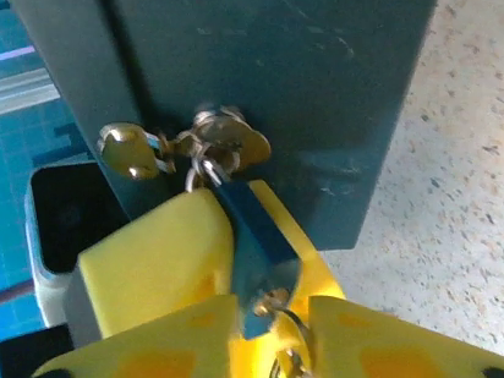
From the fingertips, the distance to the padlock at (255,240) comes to 0.6 inches.
